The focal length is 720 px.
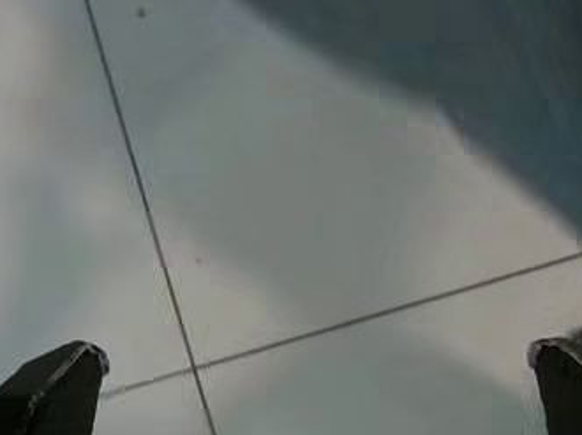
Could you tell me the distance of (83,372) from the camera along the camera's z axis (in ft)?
0.337

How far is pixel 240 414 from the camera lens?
693 millimetres

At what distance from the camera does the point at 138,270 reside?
73.3 cm

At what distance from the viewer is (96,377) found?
11.0 centimetres

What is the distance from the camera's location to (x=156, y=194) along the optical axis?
0.732 metres

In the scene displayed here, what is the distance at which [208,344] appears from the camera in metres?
0.705
